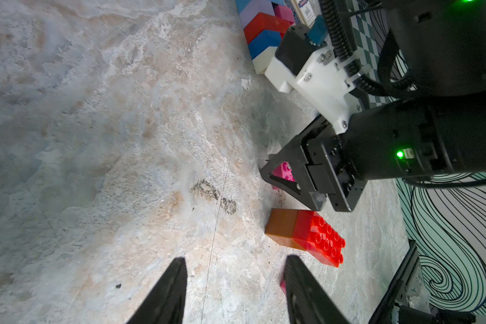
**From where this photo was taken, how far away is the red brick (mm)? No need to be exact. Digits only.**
194

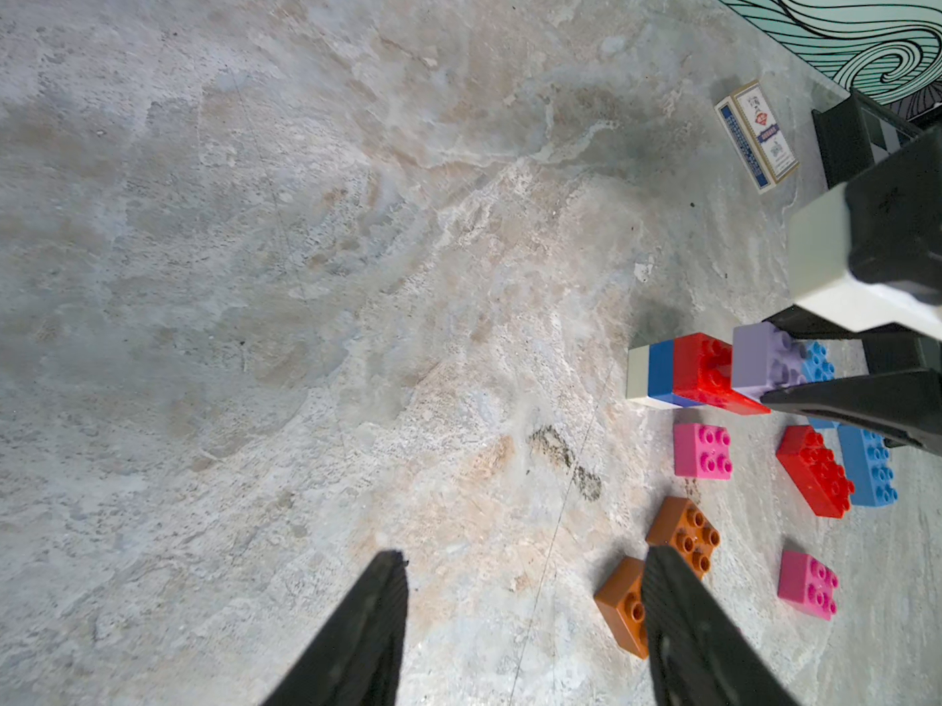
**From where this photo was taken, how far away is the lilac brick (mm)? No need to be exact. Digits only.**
233

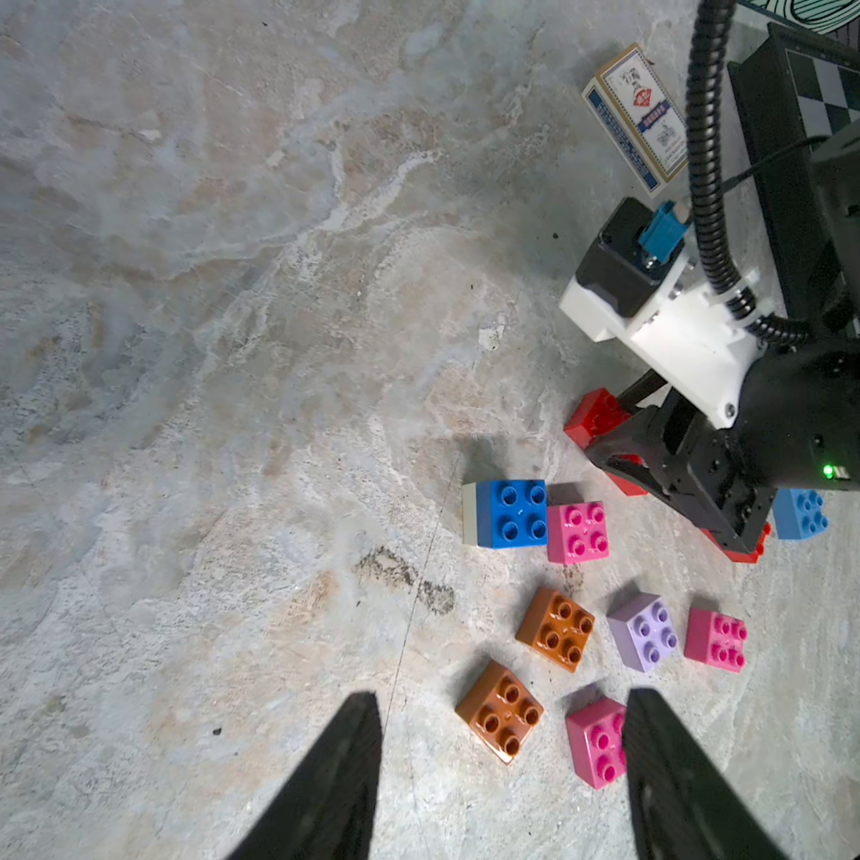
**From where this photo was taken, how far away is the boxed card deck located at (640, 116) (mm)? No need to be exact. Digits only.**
370

